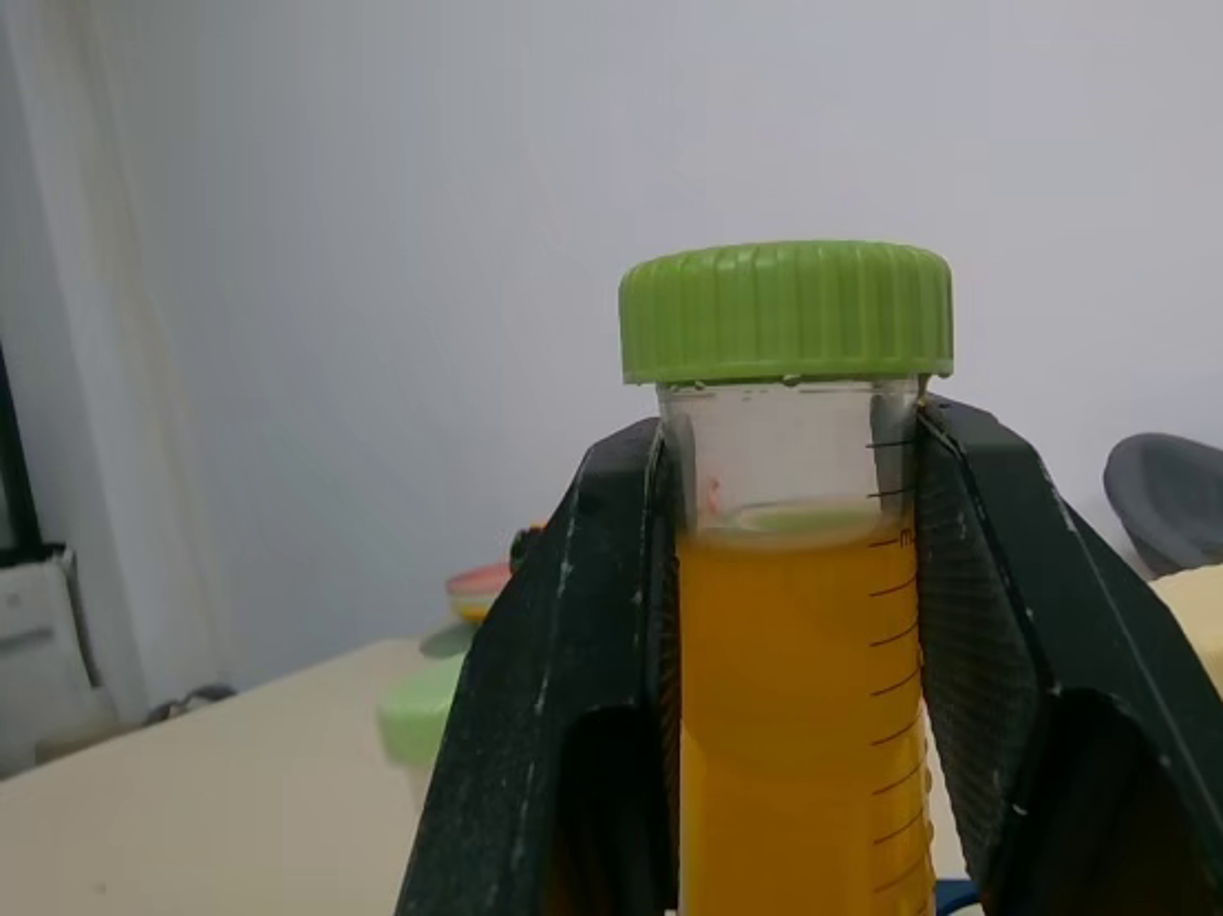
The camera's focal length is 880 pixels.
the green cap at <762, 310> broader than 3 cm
No

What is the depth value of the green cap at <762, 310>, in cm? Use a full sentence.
Looking through the camera, the green cap at <762, 310> is about 7.7 cm away.

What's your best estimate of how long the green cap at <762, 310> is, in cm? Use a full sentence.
The true length of the green cap at <762, 310>, not its pixel size, is 3.2 cm.

